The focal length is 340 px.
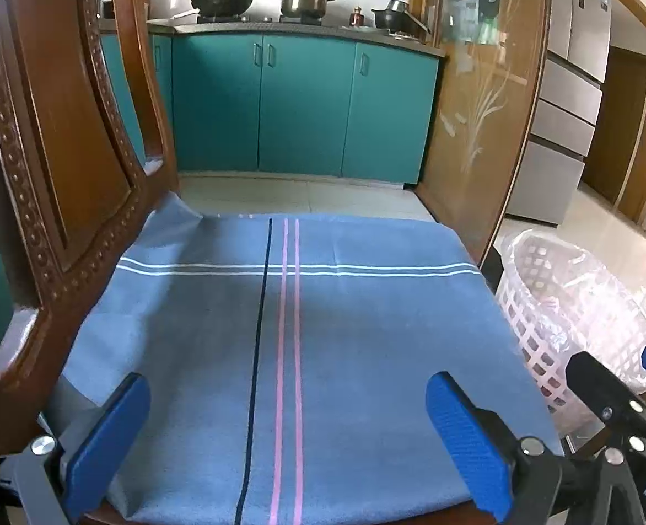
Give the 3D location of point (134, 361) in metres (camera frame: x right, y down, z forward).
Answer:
(-0.157, 0.083, 0.245)

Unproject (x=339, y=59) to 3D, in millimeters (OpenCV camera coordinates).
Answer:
(96, -926, 1355)

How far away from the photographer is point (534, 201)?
1683 millimetres

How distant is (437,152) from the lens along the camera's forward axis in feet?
5.109

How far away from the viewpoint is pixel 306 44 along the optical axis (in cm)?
129.7

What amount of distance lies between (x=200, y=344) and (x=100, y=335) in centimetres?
10.1

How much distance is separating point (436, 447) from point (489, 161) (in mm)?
1174

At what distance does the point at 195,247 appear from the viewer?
39.0cm

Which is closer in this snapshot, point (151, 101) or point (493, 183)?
point (151, 101)

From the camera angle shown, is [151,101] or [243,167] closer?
[151,101]

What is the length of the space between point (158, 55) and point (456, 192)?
1362 mm

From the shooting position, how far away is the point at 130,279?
12.85 inches

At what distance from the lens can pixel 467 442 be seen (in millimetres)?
80

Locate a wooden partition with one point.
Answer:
[477,107]

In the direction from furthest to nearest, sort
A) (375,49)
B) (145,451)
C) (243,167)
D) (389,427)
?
(243,167) → (375,49) → (389,427) → (145,451)

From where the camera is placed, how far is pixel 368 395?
0.250m

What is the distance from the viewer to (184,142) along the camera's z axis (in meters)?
1.478

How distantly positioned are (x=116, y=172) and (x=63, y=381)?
19.5cm
